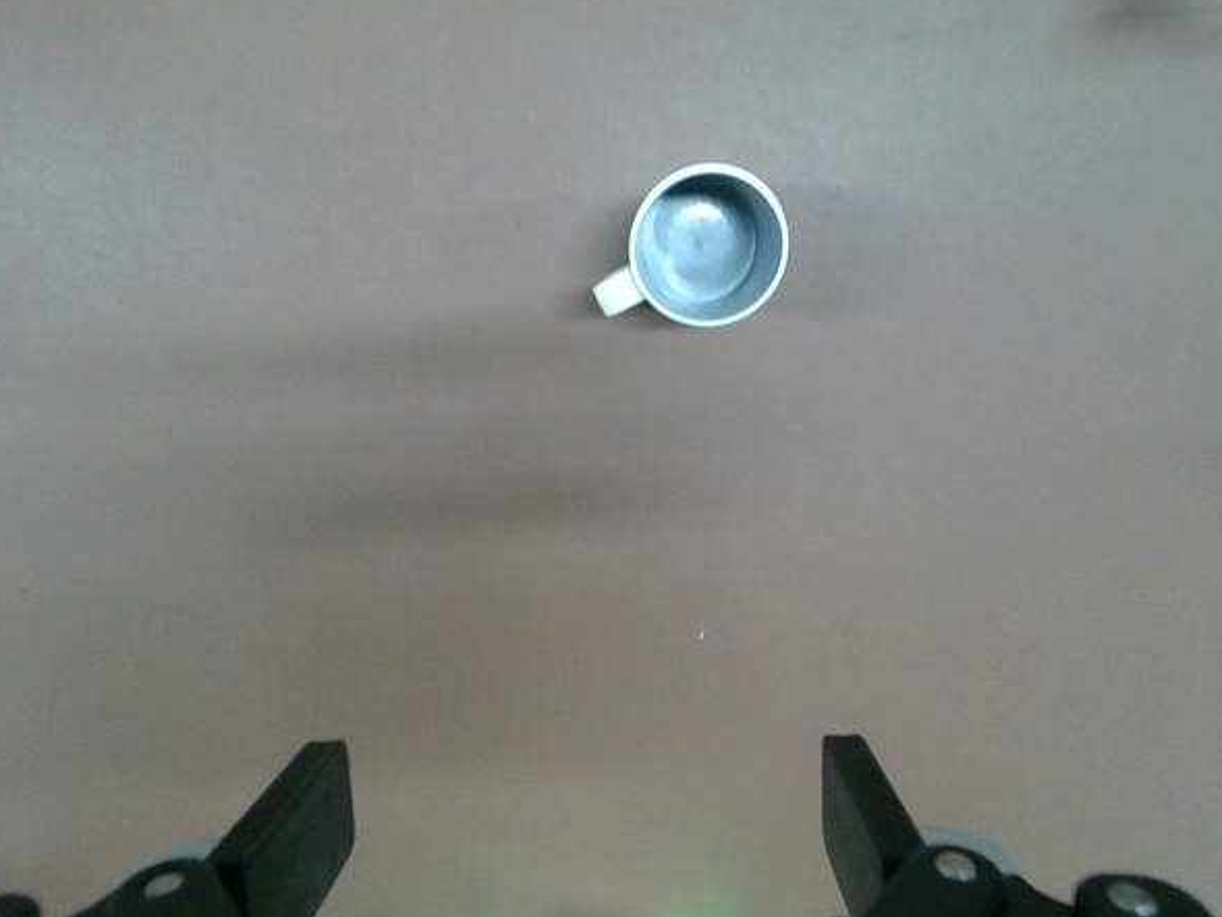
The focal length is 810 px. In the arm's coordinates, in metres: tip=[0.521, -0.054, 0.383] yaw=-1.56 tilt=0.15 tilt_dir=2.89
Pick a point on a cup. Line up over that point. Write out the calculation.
Cup: at (708, 241)
Spot straight below the gripper: (642, 395)
Gap right in the image ≈ 0.043 m
Gap up in the image ≈ 0.101 m
Image right, in the arm's axes = (cos(yaw), sin(yaw)) = (cos(-1.56), sin(-1.56)) = (0.011, -1.000)
Image up, in the arm's axes = (-sin(yaw), cos(yaw)) = (1.000, 0.011)
Move = gap right × image right + gap up × image up = 0.043 × (0.011, -1.000) + 0.101 × (1.000, 0.011) = (0.101, -0.042) m
Target = tip + move = (0.521, -0.054) + (0.101, -0.042) = (0.622, -0.096) m
Length of the move = √(0.101² + (-0.042)²) = 0.109 m
Lined up before moving (within 0.02 m)? 0.109 ≥ 0.02, so no
